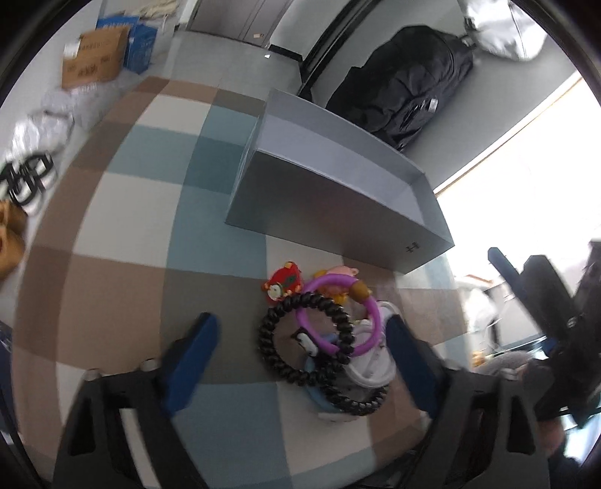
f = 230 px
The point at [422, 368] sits 3 in from the camera.
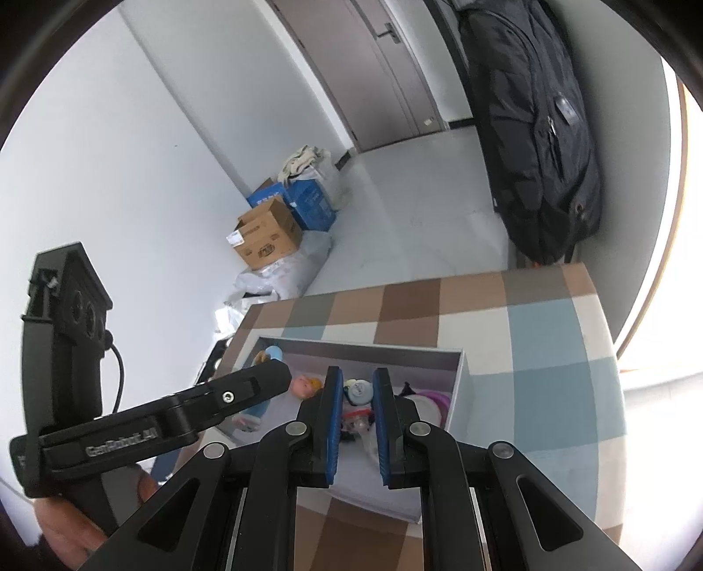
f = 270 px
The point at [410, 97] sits 69 in from the camera.
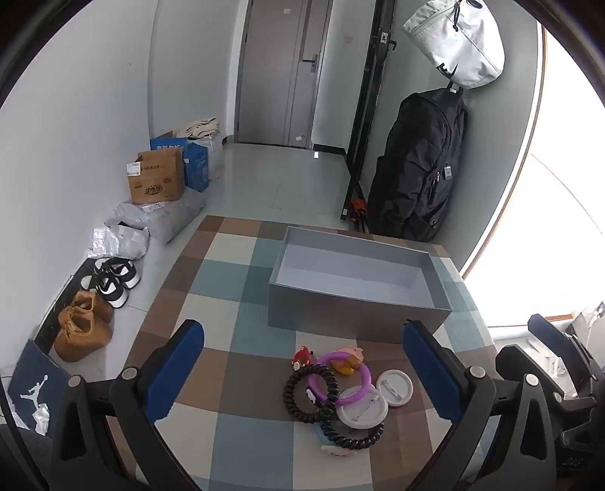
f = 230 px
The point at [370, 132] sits 50 in from the camera.
